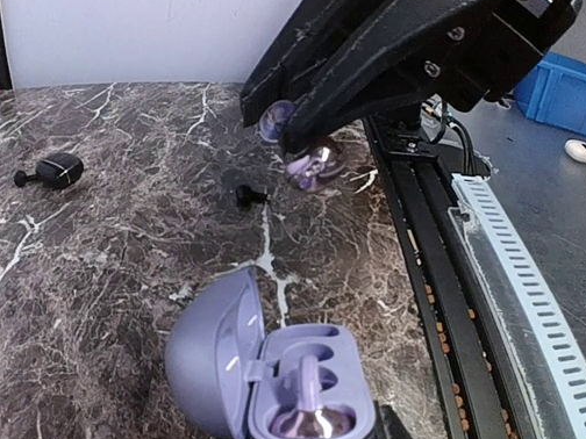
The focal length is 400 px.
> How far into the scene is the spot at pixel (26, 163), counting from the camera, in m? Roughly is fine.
About 0.40m.
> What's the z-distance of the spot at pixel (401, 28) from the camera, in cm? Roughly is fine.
About 9cm.
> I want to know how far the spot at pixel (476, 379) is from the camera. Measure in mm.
About 228mm.
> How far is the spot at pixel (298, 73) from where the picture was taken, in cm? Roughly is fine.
About 11cm.
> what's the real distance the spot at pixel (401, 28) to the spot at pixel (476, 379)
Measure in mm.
About 224mm.
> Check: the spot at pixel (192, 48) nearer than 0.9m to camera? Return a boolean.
True
